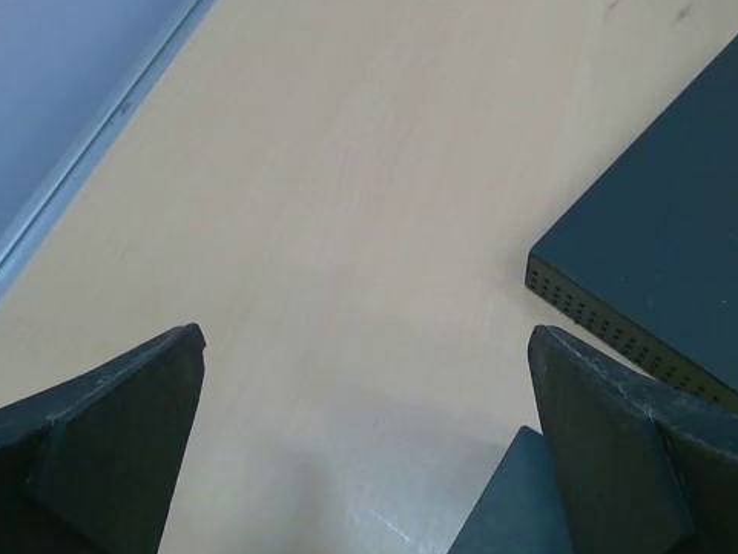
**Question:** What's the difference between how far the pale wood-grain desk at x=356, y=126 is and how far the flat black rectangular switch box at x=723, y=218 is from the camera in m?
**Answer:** 0.081 m

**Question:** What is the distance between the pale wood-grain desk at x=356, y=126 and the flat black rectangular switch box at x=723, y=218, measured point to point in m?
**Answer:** 0.157 m

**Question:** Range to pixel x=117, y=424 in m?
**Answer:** 0.107 m

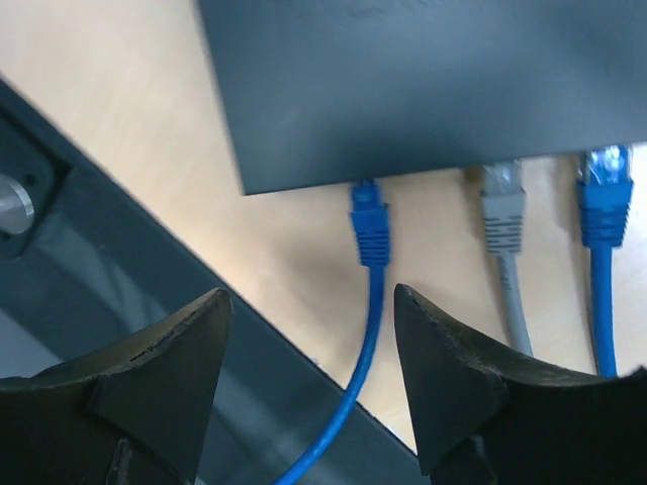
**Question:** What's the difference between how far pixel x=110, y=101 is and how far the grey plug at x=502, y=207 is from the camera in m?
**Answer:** 0.036 m

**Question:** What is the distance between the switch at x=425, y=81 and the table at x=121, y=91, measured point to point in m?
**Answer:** 0.124 m

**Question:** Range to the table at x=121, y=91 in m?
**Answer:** 0.164 m

